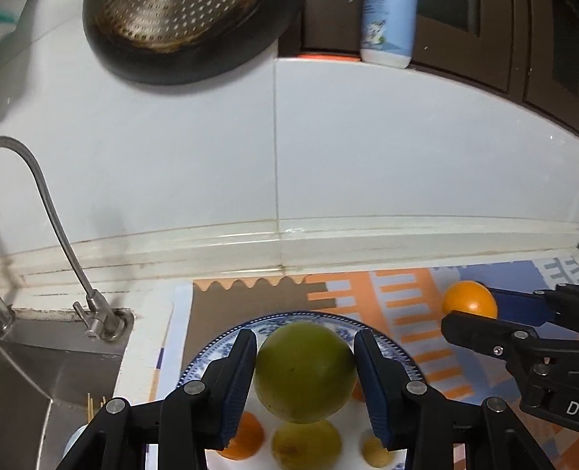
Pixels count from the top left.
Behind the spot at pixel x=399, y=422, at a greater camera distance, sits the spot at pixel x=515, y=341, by 22 millimetres.
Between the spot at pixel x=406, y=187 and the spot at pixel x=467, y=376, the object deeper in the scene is the spot at pixel x=406, y=187.
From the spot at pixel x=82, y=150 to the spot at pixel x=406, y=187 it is 397 millimetres.
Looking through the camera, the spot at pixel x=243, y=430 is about 151 millimetres away.
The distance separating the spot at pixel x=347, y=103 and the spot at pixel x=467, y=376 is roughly 301 millimetres.
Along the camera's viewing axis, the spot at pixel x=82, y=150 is 248 millimetres out.
